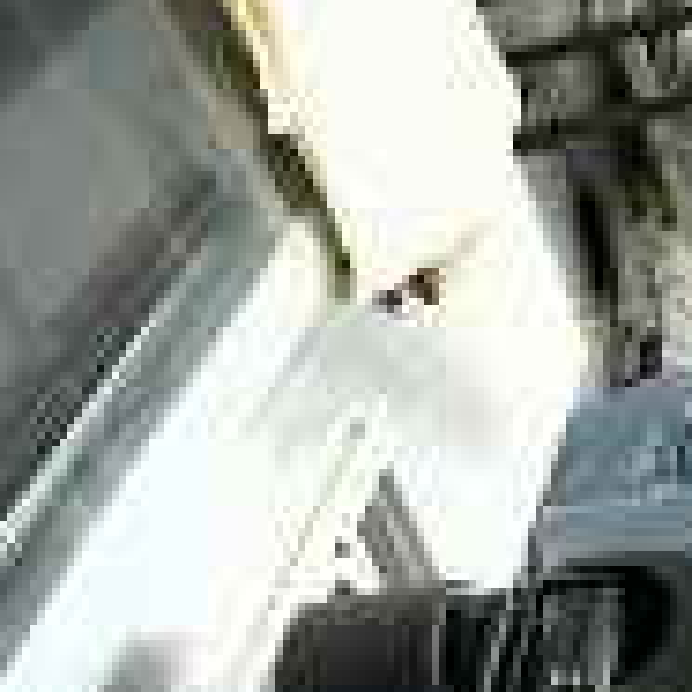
- the surface at (576, 182) or the surface at (182, 63) farther away: the surface at (576, 182)
- the surface at (405, 412) or the surface at (613, 219) farther away: the surface at (613, 219)
- the surface at (55, 688) or the surface at (159, 293) farther away: the surface at (159, 293)
- the surface at (331, 219) distance to camera: 0.901 m
- Euclidean distance the surface at (331, 219) to the surface at (182, 63): 0.125 m
